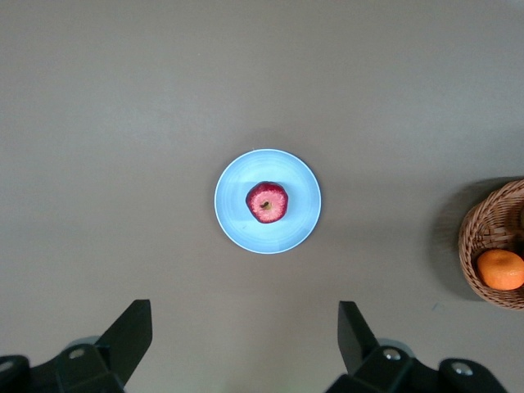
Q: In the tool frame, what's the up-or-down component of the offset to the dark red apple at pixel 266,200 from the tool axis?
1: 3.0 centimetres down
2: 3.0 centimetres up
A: 2: 3.0 centimetres up
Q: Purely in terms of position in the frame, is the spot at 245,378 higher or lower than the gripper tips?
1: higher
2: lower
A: 2: lower
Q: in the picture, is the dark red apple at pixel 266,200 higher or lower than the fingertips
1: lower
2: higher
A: 2: higher
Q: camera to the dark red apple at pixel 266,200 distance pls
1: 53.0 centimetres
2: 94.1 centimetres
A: 1: 53.0 centimetres
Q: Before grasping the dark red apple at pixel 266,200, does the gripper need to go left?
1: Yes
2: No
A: 2: No
